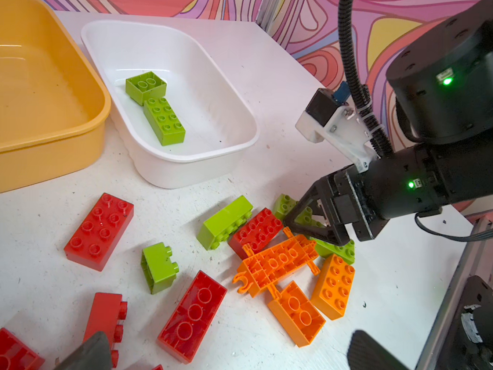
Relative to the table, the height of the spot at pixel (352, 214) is 3.7 inches.
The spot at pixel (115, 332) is 1.1 inches above the table.
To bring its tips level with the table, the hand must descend 5.5 inches.
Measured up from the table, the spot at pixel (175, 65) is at 0.8 inches.
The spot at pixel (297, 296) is 0.6 inches above the table.
